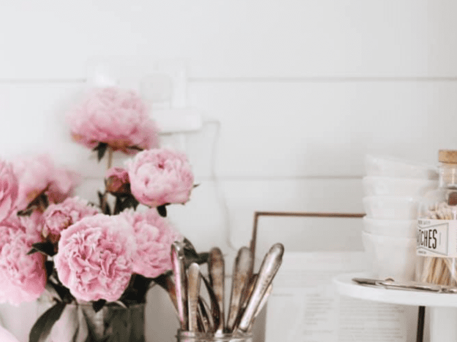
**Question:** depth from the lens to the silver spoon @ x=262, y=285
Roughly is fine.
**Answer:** 137cm.

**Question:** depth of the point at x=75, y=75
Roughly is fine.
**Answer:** 153cm.

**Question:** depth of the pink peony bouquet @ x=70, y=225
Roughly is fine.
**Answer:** 134cm.

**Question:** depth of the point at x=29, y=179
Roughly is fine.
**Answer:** 140cm.

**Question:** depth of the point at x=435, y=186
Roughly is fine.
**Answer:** 136cm.

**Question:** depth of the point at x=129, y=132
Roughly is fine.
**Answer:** 142cm.

